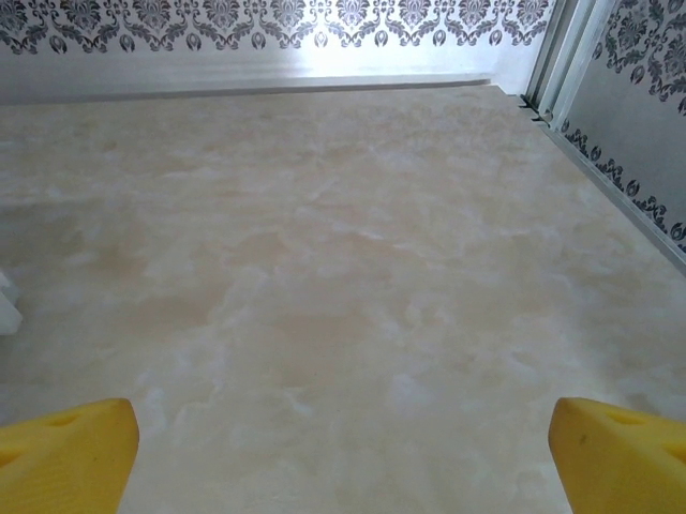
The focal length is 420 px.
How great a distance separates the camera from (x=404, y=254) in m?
0.258

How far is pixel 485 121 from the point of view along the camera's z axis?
15.15 inches

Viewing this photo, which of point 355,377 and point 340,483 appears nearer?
point 340,483

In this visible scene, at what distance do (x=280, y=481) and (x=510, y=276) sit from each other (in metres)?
0.167

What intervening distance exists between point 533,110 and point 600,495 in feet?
1.456

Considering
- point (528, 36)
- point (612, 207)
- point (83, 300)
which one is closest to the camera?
point (83, 300)

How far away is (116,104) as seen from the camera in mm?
386

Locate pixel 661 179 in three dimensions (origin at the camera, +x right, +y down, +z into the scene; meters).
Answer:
(0.266, -0.069, 0.349)

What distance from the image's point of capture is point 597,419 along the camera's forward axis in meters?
0.079

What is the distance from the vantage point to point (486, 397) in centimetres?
19.3

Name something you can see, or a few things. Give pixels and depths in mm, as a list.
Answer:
- table (343, 268): 248 mm

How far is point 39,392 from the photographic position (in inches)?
7.39

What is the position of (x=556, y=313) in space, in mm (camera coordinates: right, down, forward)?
(117, 28, 229)

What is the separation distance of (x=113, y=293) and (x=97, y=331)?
0.025m

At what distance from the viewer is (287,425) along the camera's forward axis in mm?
181

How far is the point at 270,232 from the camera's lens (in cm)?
26.8

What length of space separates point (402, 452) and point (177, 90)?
0.395 meters

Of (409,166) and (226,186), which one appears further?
(409,166)
